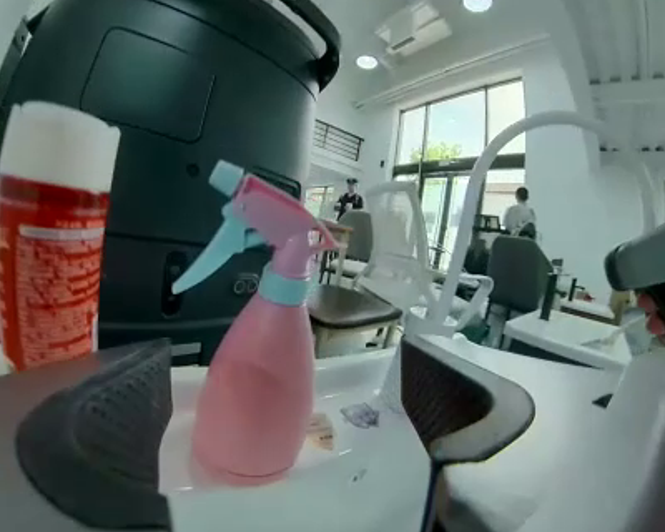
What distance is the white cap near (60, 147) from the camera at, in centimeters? 6.1 cm
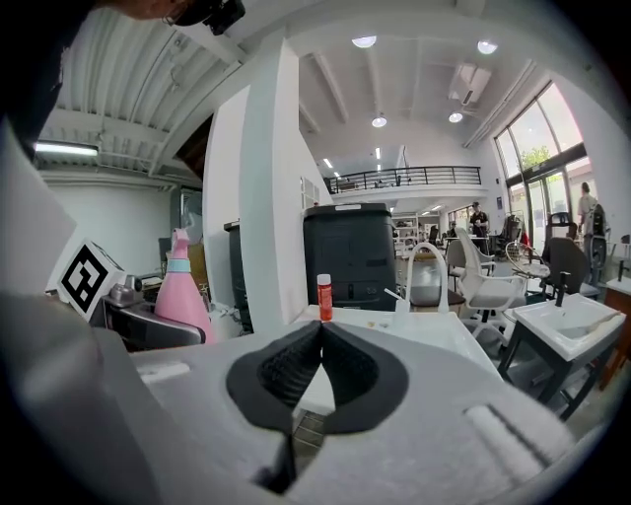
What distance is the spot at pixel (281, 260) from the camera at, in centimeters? 61.2 cm
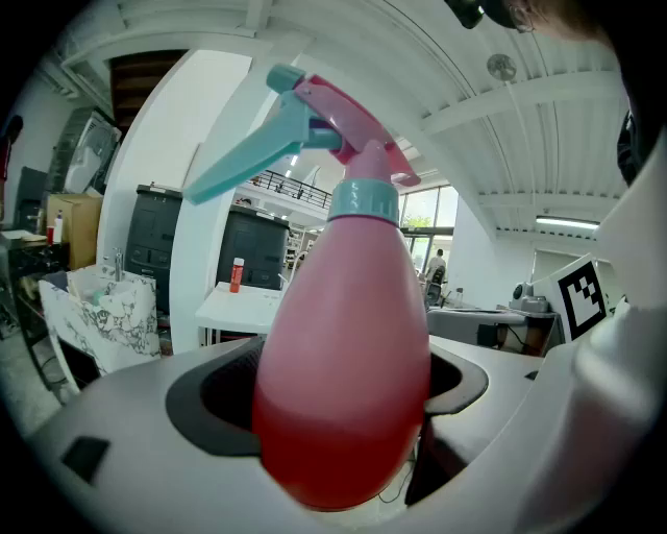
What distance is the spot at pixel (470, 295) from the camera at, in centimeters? 309.6 cm
